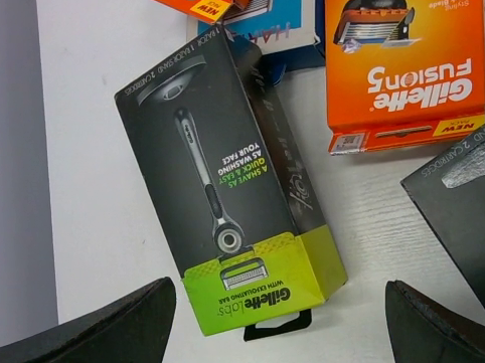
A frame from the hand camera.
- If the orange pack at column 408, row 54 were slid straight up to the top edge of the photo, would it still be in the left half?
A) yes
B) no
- B)
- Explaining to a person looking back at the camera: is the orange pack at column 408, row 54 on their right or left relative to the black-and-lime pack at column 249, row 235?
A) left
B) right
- A)
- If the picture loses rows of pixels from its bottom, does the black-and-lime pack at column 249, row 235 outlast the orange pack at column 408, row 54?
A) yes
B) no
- B)
